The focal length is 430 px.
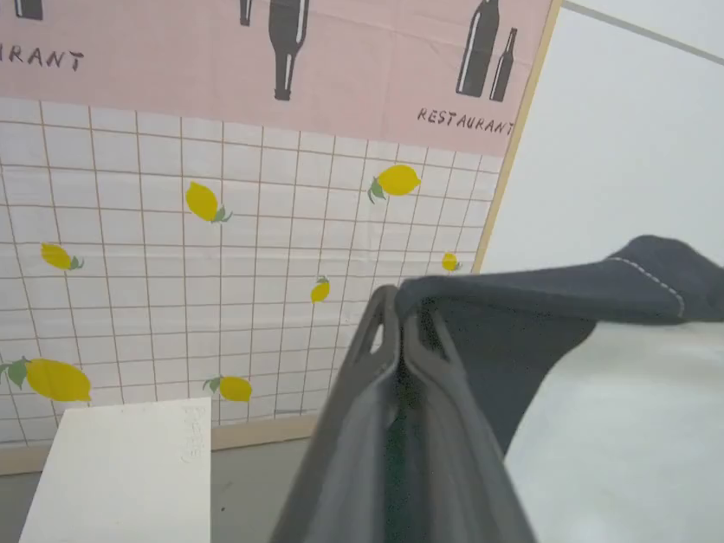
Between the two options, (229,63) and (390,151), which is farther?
(390,151)

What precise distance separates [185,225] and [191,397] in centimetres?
33.0

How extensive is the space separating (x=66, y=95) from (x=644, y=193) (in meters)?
1.262

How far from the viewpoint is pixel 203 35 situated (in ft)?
1.662

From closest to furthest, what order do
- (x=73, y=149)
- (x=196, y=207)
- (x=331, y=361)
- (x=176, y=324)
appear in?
(x=73, y=149) → (x=196, y=207) → (x=176, y=324) → (x=331, y=361)

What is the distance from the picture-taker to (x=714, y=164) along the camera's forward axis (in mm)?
1138

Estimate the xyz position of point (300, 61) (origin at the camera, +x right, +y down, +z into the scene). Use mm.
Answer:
(-79, -271, 549)

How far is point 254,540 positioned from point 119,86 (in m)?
0.699

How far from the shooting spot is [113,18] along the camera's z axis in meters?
0.473

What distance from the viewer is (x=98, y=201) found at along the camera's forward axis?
1.844 feet

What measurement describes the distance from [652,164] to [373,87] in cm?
87.8

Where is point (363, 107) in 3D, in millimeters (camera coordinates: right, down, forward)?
(2, -231, 602)

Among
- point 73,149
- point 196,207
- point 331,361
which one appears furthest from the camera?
point 331,361

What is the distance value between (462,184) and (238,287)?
0.403 m

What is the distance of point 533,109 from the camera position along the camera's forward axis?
2.861 ft

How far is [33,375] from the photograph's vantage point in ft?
2.147

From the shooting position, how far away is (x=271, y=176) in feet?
2.009

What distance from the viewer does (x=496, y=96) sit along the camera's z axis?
0.653 m

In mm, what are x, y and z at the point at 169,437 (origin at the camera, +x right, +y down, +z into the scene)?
(-305, 264, 689)

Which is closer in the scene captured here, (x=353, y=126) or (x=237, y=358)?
(x=353, y=126)

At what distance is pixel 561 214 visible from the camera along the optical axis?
105.3cm

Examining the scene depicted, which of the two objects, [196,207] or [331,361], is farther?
[331,361]

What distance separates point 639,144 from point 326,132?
0.858m
